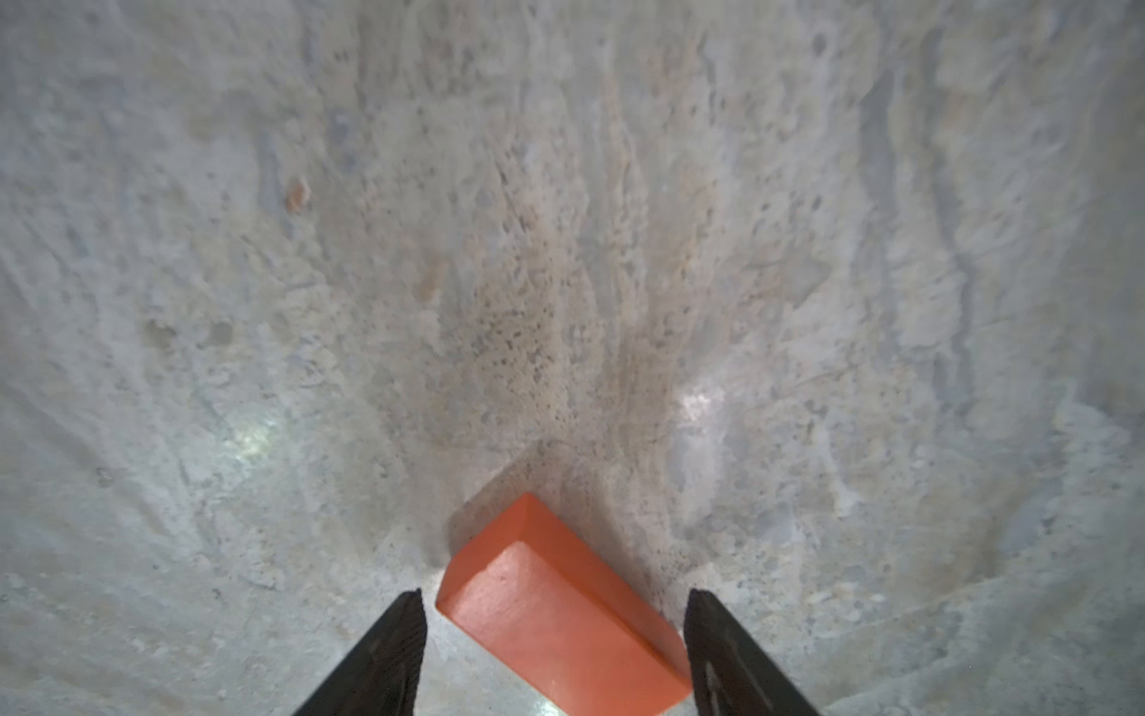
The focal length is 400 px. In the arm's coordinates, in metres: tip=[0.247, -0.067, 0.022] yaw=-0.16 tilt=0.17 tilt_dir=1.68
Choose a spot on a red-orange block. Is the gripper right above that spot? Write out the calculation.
Red-orange block: pixel (544, 625)
Going straight down, the gripper lands at: (546, 617)
Error right in the picture ≈ 0.000 m
Error up in the picture ≈ 0.001 m
Picture right, in the arm's axes = (cos(yaw), sin(yaw)) = (cos(-0.16), sin(-0.16)) = (0.987, -0.159)
Picture up, in the arm's axes = (-sin(yaw), cos(yaw)) = (0.159, 0.987)
Move = error right × picture right + error up × picture up = 0.000 × (0.987, -0.159) + 0.001 × (0.159, 0.987) = (0.000, 0.001) m
Target = tip + move = (0.247, -0.067) + (0.000, 0.001) = (0.247, -0.066) m
Distance to move = √(0.000² + 0.001²) = 0.001 m
Lined up (within 0.02 m)? 0.001 < 0.02, so yes
